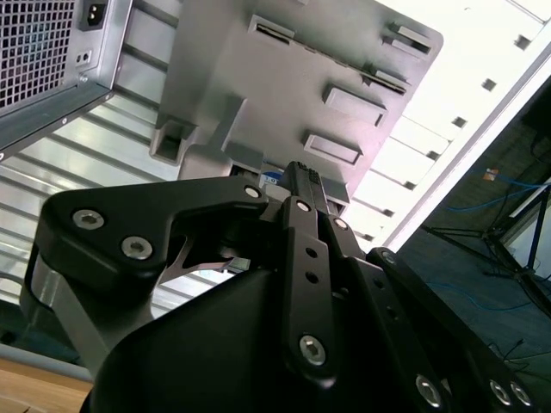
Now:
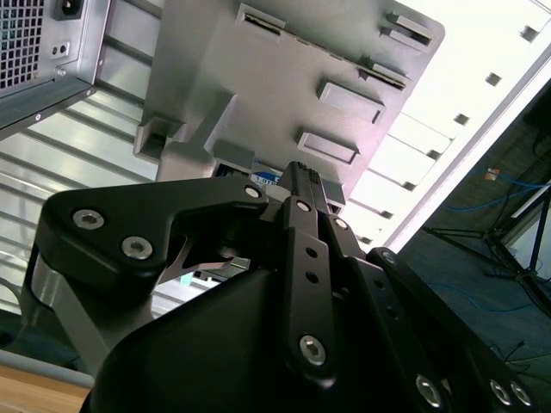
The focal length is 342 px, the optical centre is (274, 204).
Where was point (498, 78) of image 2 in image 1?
[494, 84]
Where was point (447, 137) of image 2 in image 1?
[445, 139]
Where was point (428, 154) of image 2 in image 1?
[427, 155]
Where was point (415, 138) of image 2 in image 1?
[415, 139]
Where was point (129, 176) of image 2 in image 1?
[143, 177]
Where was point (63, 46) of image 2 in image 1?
[85, 54]
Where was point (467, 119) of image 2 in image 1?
[464, 122]
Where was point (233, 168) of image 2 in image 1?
[244, 168]
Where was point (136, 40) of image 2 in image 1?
[152, 48]
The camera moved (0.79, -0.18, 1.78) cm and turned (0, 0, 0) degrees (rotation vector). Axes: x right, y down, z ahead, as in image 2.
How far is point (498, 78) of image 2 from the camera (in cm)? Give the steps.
Same point in image 1: (494, 84)
Lens distortion: small
Without the rotation = (494, 84) rotated by (0, 0, 0) degrees = (494, 84)
Disparity in y = 84 − 78 = 6 px, too small to triangulate
Estimated depth ≈ 29.4 cm
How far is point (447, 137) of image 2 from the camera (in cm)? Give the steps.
Same point in image 1: (445, 139)
Lens distortion: small
Without the rotation = (445, 139) rotated by (0, 0, 0) degrees = (445, 139)
Disparity in x = 445 − 447 = -2 px, too small to triangulate
Estimated depth ≈ 32.4 cm
